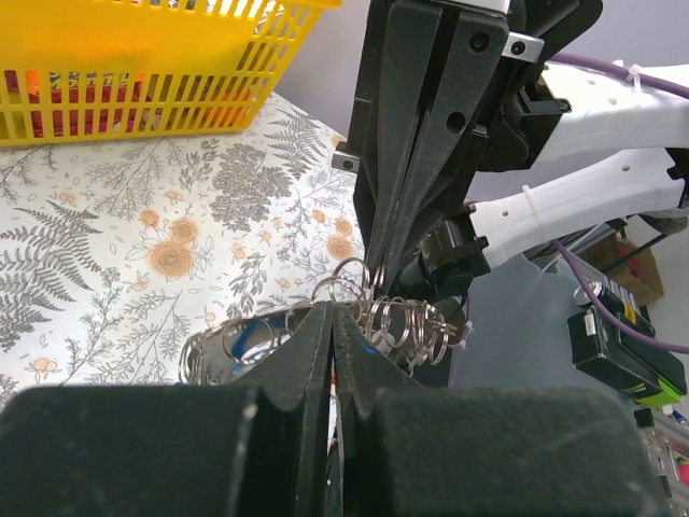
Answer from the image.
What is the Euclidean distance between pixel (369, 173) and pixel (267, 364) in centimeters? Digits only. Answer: 14.4
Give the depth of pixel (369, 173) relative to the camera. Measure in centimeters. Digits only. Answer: 21.4
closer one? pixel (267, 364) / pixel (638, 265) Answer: pixel (267, 364)
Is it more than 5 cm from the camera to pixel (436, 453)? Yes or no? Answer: No.
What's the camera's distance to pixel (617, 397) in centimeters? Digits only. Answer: 3.3
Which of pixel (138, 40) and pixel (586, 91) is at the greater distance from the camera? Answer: pixel (138, 40)
